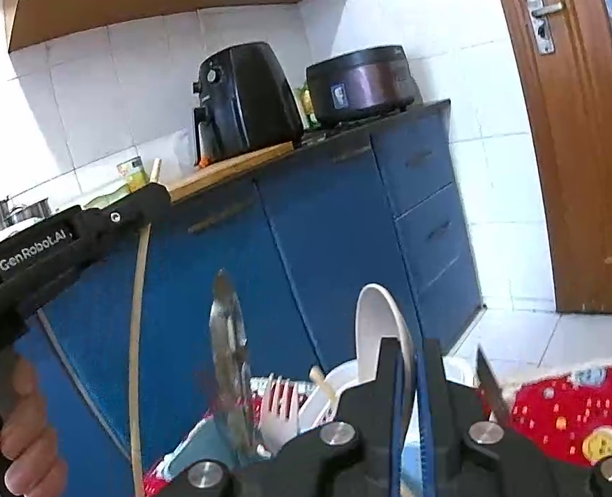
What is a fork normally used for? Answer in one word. Eating
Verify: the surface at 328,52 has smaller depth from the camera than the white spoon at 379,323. No
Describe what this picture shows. A gripper is in front of some utensils in a tiled kitchen with blue cabinets, dark appliances on the counter and a red patterned cloth.
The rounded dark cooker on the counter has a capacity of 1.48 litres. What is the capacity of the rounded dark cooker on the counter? Its capacity is 1.48 litres.
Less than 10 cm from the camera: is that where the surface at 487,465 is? Yes
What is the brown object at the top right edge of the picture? It is a wooden door with a metal handle.
